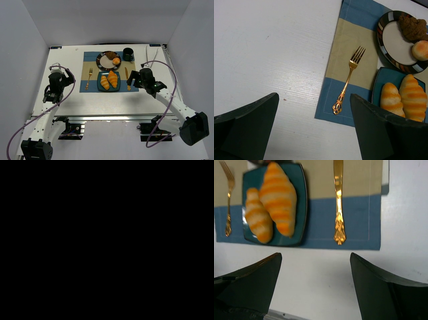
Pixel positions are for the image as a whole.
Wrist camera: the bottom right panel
Q1. quick check: the larger roll at <278, 198> left or right of the tool tip
A1. left

Q2. The square teal plate at <301, 190>: nearer than 4.8 inches to the end effector's fingertips?
A2. no

Q3. Would lining up on the smaller roll at <257, 221> mean heading right?
A3. no

Q4. how much further does the gripper need to advance to be level with the larger roll at <278, 198>
Give it in inches. Say it as you would aloud.
A4. six inches

Q5. Along the gripper's pointing direction, how far is the fingertip plane from the smaller roll at <257, 221>, in inches? Say it as you would aloud.
A5. five inches

